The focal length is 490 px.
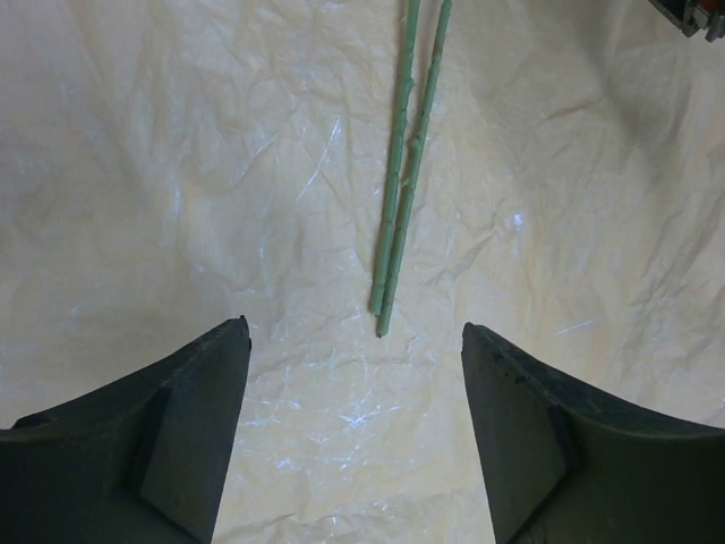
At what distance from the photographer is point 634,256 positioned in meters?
0.295

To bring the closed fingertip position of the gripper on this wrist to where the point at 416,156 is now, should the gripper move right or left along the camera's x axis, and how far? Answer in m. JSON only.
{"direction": "right", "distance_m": 0.028}

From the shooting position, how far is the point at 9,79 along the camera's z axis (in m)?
0.160

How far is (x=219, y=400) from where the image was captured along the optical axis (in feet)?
0.394

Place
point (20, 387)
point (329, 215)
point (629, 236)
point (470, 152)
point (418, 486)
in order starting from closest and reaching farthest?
point (20, 387), point (329, 215), point (470, 152), point (418, 486), point (629, 236)

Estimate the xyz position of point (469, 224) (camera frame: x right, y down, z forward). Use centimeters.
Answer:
(5.4, -2.4, 24.8)

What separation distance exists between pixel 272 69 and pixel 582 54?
17.6cm

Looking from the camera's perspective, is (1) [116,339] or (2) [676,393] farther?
(2) [676,393]

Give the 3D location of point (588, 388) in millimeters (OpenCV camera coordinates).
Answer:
(42, 22, 92)

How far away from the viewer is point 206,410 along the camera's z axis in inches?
4.37

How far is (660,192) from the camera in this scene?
290 mm

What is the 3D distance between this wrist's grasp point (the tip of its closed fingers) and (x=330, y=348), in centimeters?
8.1

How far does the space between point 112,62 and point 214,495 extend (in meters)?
0.148

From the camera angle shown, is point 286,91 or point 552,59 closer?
point 286,91

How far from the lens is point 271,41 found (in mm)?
192

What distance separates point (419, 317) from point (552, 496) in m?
0.165

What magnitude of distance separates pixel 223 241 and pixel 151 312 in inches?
1.52

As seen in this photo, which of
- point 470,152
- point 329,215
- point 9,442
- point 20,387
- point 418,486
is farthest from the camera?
point 418,486

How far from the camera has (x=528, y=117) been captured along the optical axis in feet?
0.837

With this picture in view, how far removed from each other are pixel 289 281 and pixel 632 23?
0.240 metres

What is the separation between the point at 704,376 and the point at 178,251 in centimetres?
33.4

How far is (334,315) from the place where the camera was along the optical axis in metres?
0.226

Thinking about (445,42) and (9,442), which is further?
(445,42)

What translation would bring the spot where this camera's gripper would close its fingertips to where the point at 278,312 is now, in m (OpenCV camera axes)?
(-0.034, -0.001, 0.064)

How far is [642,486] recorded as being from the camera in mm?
56

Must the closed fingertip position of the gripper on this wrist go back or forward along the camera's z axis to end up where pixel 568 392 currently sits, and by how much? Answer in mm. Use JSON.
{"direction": "back", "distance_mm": 59}

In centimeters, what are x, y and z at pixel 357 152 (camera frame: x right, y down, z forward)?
(-0.2, -5.3, 21.6)
